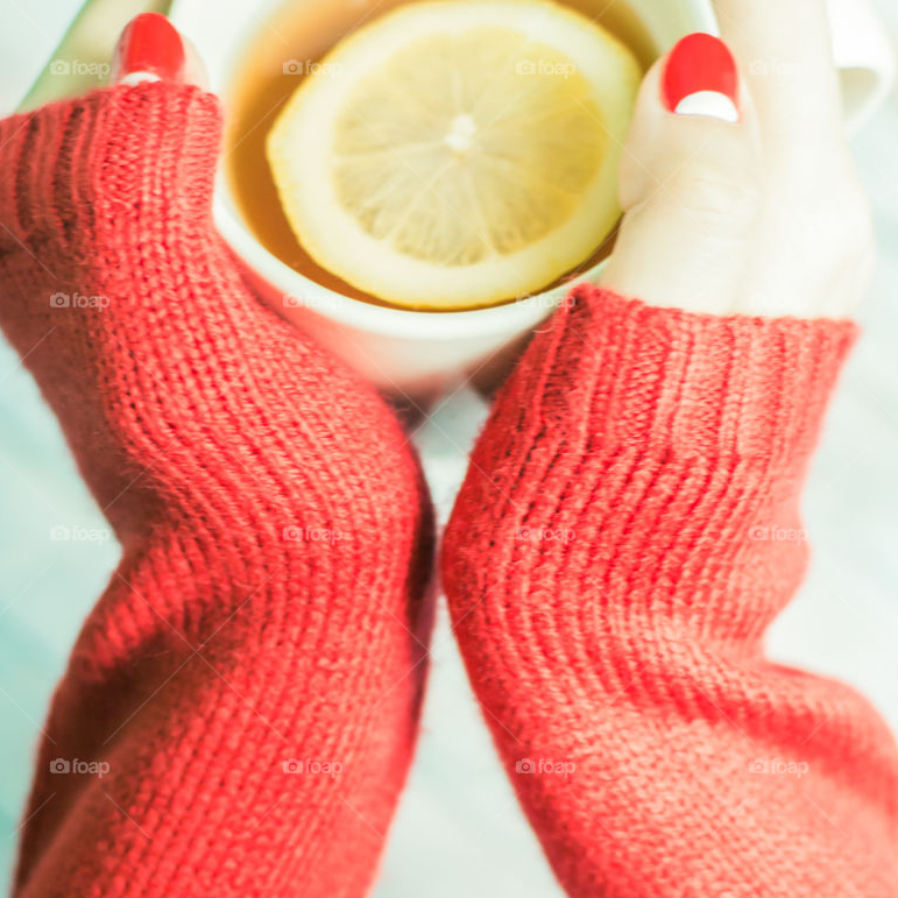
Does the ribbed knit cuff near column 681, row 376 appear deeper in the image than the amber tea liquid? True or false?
false
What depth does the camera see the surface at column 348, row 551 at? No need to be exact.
27cm
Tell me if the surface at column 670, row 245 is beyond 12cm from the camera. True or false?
true
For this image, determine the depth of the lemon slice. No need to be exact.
27cm
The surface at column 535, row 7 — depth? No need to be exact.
28cm
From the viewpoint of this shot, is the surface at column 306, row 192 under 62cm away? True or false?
true
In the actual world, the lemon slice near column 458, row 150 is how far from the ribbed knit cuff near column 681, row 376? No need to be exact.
6cm
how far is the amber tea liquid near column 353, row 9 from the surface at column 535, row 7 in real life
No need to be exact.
3cm
